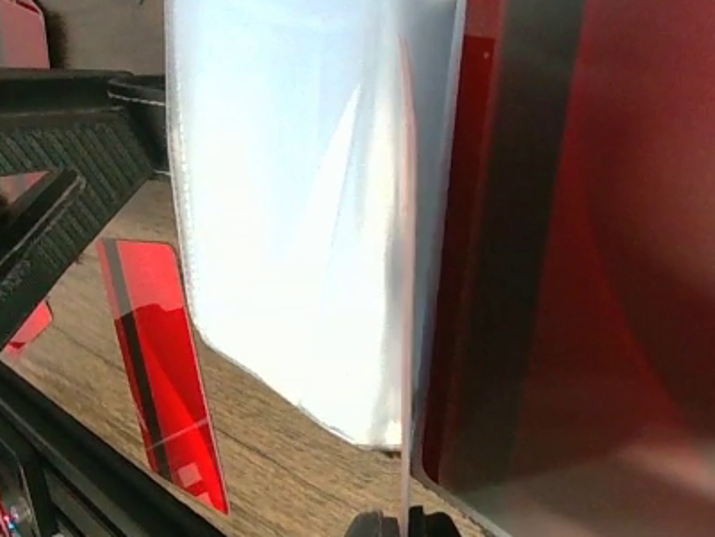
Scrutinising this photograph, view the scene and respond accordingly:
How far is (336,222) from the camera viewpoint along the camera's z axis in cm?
12.0

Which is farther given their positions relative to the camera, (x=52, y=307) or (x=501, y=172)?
(x=52, y=307)

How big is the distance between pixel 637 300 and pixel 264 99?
73mm

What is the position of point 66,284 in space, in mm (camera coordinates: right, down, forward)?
(-110, 6, 268)

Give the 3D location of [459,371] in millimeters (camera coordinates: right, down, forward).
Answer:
(16, 17, 110)

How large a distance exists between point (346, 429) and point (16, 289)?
83mm

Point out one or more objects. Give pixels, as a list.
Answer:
- clear sleeve (680, 284)

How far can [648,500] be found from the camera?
9.0 cm

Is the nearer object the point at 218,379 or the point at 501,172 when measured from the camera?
the point at 501,172

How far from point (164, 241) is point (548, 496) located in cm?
13.3

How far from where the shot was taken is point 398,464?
0.145 meters

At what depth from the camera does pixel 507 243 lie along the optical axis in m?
0.098

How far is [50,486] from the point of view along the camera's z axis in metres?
0.361

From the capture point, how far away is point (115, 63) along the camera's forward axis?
0.633 ft

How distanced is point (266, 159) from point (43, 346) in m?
0.226

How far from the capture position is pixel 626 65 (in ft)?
0.259

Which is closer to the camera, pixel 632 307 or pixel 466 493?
pixel 632 307

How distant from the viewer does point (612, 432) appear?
0.301ft
